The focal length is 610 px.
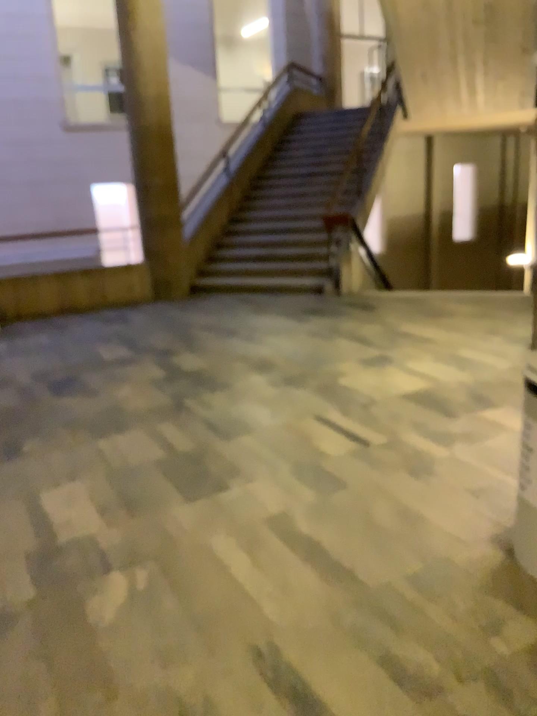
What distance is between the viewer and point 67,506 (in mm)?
2697

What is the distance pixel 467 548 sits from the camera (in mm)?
2246

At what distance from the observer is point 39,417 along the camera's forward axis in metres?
3.79

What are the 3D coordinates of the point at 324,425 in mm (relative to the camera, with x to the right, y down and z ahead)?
(322, 422, 3426)

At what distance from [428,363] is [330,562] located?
2501 millimetres

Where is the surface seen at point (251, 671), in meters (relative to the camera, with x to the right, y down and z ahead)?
(-0.04, 0.91, 1.73)

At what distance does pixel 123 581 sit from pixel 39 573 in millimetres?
336

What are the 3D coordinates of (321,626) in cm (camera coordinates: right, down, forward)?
(17, 86, 189)

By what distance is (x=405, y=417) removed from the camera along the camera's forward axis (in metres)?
3.49

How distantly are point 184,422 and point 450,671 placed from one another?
2.18 meters

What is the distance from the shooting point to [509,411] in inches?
137

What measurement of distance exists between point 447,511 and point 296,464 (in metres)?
0.78

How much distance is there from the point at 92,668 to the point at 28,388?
290 centimetres

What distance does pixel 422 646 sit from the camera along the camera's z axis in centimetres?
179

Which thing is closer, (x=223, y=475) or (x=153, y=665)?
(x=153, y=665)

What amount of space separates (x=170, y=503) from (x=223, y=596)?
0.70 metres

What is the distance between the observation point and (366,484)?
9.04 ft

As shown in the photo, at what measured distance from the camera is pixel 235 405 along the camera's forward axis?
379 cm

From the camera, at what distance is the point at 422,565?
2160 millimetres
